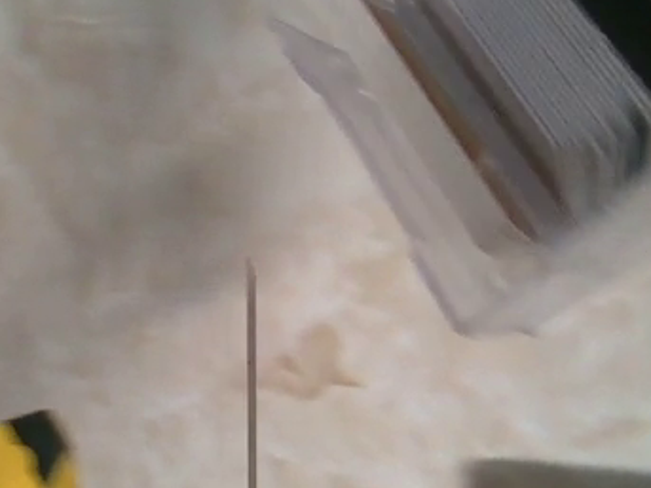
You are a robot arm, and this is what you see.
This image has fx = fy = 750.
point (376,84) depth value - 16.3 centimetres
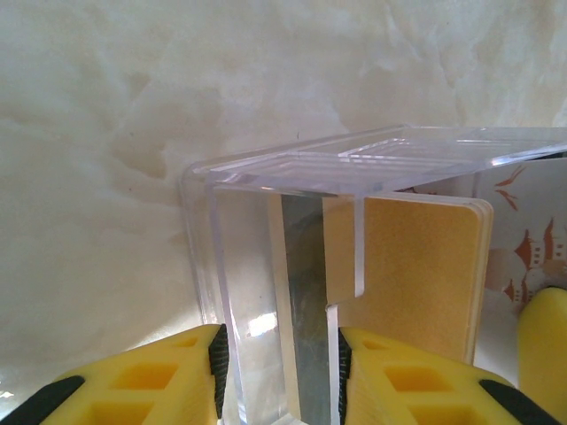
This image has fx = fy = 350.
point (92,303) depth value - 8.6 centimetres
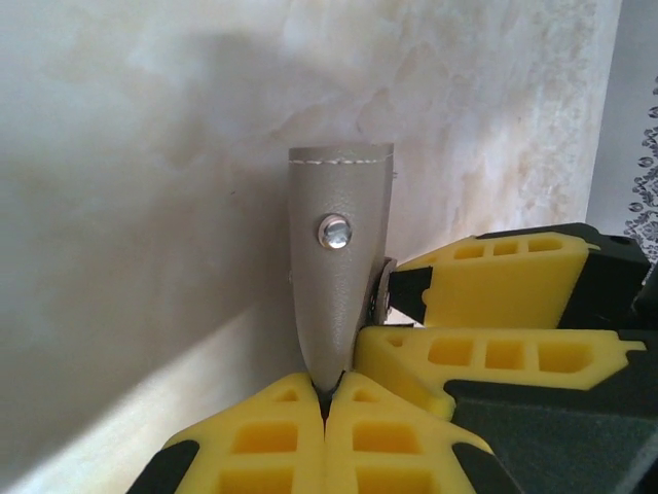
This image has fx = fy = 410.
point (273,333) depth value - 12.7 centimetres
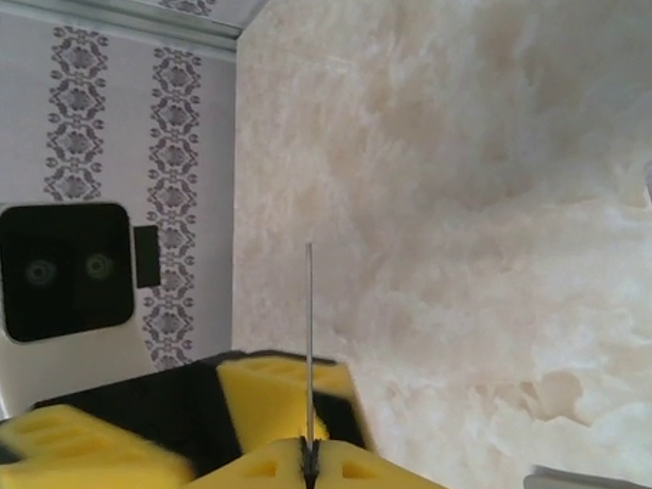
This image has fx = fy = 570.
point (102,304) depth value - 18.6 centimetres
